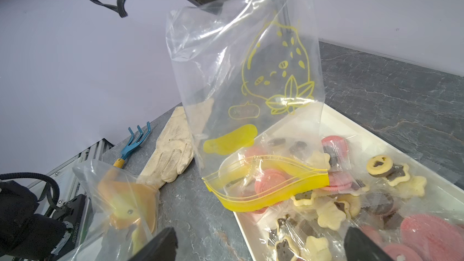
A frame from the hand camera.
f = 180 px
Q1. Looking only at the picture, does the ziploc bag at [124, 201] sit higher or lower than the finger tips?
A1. Higher

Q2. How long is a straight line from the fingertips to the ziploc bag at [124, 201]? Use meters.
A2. Around 0.302 m

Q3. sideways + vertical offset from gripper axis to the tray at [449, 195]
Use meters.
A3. 0.202 m right; 0.055 m down

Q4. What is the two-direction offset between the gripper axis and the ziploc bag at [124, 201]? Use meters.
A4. 0.219 m left; 0.136 m down

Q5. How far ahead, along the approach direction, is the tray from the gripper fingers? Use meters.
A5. Around 0.088 m

